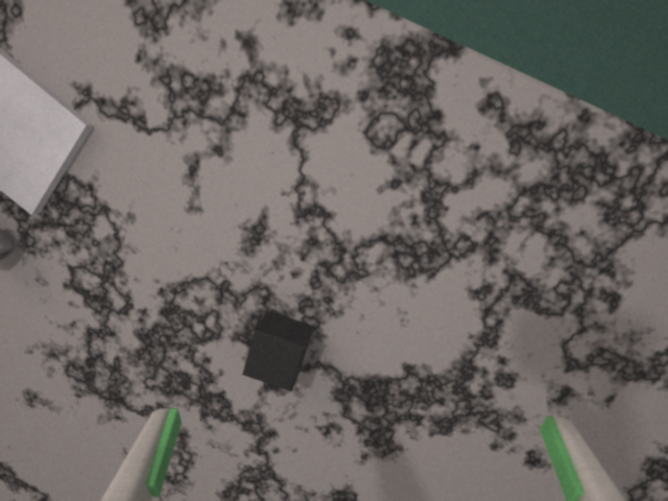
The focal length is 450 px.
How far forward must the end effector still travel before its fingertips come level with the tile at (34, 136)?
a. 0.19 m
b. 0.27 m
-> a
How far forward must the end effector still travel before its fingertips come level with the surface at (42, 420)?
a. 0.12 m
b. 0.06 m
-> a
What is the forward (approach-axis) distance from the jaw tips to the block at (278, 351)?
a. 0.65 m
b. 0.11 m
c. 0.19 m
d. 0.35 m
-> b
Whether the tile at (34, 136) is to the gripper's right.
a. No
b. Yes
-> a
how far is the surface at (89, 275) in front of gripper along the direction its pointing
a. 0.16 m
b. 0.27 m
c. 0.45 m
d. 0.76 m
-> a
